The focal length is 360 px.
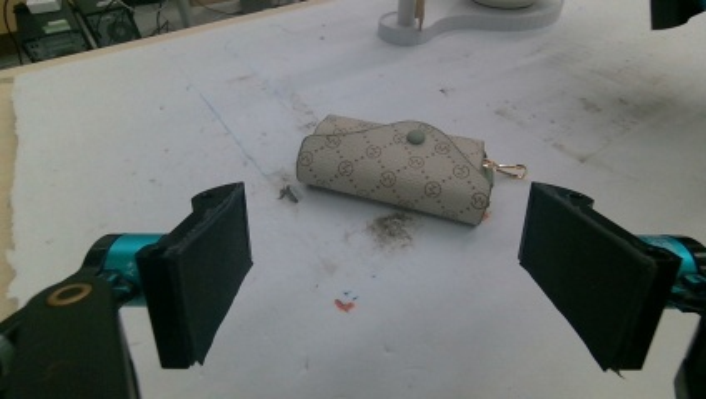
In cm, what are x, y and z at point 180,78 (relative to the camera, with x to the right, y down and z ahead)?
(-15.6, -10.9, 32.4)

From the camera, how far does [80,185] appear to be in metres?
0.229

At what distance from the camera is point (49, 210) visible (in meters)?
0.214

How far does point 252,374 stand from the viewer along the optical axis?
5.88 inches

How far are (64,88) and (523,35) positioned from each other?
1.471 feet

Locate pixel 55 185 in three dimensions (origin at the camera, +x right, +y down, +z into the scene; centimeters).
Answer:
(-19.0, -0.9, 22.9)

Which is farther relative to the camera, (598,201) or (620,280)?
(598,201)

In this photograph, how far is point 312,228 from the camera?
20.3cm

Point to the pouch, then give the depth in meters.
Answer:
(393, 168), 0.197 meters

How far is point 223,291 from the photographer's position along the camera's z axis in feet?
0.283

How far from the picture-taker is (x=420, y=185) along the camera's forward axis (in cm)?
19.3

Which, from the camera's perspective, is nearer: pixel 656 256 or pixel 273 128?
pixel 656 256

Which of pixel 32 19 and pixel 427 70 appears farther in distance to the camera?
pixel 32 19

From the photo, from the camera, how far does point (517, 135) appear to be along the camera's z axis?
0.262 metres

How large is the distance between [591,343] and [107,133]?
1.022ft

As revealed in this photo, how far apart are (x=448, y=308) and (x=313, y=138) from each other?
117 millimetres

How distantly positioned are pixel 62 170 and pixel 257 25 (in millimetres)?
260

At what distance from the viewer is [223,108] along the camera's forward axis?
28.8cm
